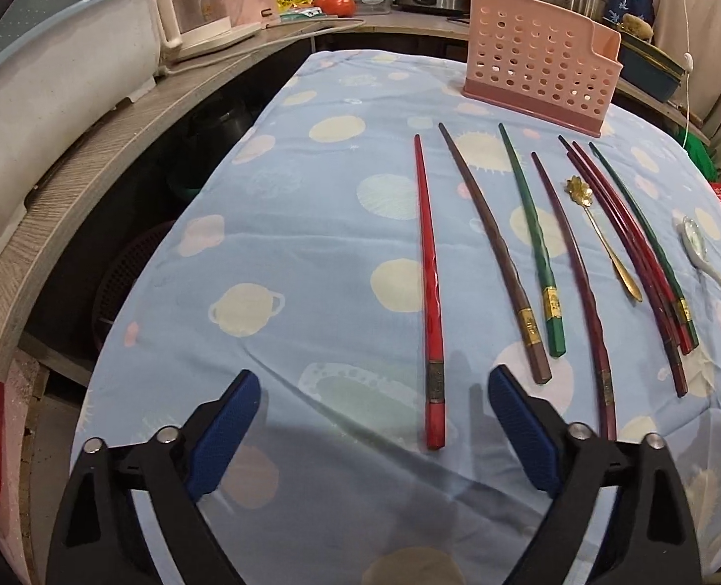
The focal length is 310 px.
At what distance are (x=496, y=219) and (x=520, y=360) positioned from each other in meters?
0.10

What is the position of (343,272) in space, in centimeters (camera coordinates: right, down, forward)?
(-0.9, -1.1, 16.9)

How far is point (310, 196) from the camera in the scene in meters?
0.21

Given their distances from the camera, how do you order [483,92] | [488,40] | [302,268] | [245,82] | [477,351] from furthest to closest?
[245,82]
[483,92]
[488,40]
[302,268]
[477,351]

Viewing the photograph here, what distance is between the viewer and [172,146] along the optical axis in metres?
0.47

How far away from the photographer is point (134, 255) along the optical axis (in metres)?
0.47

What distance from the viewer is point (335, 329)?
15.2 centimetres

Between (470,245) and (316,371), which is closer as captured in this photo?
(316,371)

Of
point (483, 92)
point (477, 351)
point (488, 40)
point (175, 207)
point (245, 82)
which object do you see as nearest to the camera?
point (477, 351)

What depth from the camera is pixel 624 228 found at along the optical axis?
172 mm

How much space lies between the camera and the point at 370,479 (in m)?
0.11

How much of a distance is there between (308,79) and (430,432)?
0.44 meters

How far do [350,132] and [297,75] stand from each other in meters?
0.22

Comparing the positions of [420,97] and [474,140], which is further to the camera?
[420,97]

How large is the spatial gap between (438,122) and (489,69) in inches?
4.53

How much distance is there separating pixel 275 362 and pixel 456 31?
2.320ft

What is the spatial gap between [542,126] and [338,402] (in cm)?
33.9

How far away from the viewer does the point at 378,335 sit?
14.8 centimetres

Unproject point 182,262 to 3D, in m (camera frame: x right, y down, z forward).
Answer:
(-0.125, -0.020, 0.187)

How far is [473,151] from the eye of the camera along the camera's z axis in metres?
0.23

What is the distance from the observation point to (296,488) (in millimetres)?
112

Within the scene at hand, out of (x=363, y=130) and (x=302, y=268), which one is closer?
(x=302, y=268)

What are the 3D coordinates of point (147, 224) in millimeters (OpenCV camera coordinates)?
(-465, -142, 533)
